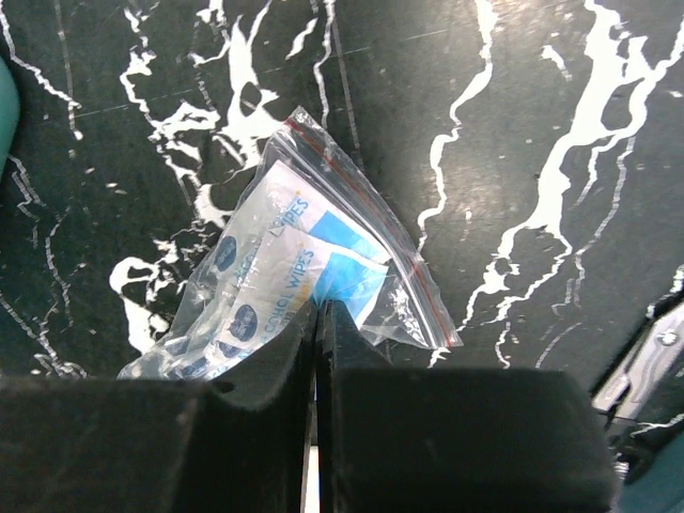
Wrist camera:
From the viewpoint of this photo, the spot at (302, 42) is 11.5cm away.
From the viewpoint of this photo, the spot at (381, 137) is 12.7cm away.
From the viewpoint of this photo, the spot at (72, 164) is 13.8cm away.
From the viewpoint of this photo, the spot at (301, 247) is 13.3cm away.
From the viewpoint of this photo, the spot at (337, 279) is 13.8cm away.
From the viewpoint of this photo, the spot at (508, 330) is 16.1cm away.
